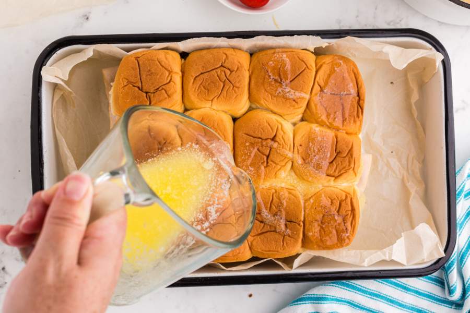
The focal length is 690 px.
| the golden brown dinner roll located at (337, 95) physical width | 0.063 meters. |
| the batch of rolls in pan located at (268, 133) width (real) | 0.223 meters. |
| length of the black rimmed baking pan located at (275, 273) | 0.364 meters. |
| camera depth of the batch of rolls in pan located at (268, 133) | 0.580 meters. |
